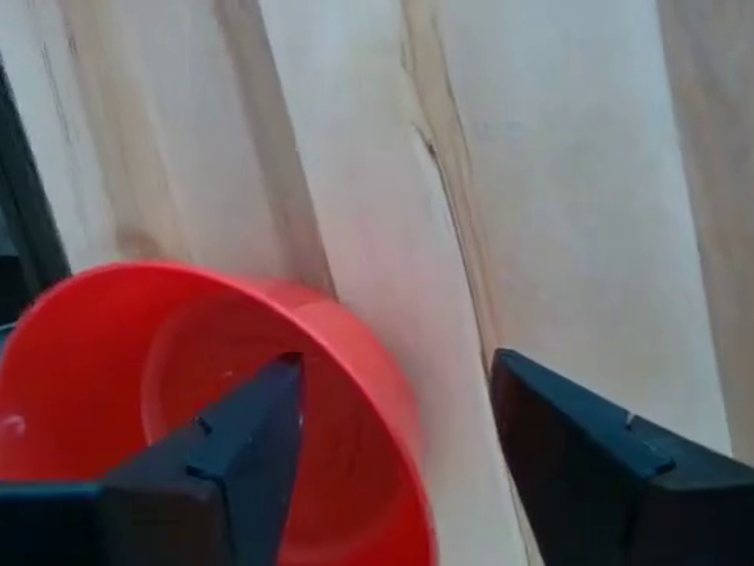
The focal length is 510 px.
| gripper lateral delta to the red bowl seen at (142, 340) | Left 0.072 m |
